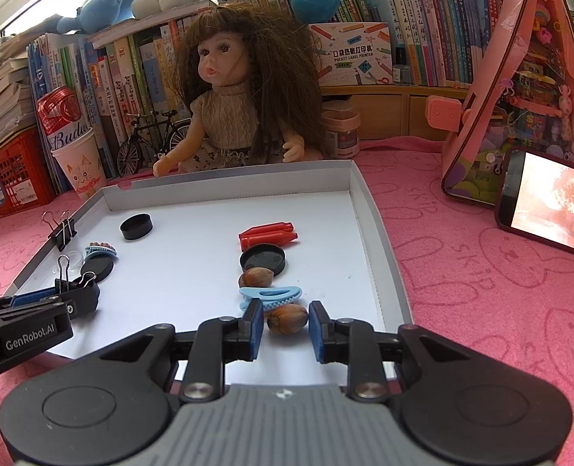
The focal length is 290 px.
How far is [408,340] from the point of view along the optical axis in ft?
0.25

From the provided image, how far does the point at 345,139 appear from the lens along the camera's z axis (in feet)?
1.18

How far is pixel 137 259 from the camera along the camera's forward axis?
0.24 metres

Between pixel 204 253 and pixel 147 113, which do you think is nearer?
pixel 204 253

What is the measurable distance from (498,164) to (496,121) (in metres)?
0.04

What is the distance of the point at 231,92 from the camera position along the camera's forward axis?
0.31 meters

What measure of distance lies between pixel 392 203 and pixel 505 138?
0.449 ft

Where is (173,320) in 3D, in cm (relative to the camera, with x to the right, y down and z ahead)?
(-7.6, 5.9, 18.2)

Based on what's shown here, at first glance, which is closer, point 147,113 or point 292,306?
point 292,306

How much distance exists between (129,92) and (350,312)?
0.45m

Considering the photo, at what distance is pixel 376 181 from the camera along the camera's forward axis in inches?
12.52

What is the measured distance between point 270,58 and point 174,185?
171 millimetres

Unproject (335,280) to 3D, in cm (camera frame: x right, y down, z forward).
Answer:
(3.3, 3.2, 19.9)

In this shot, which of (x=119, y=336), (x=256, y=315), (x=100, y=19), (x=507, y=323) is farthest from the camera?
(x=100, y=19)

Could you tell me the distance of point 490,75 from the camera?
197 millimetres

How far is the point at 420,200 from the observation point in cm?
27.7

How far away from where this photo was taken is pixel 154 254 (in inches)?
9.52

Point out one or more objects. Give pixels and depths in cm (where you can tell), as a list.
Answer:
- hazelnut [288, 318]: 15.9 cm
- black lid [263, 260]
- light-blue hair clip [270, 294]: 17.8 cm
- doll [246, 99]: 30.9 cm
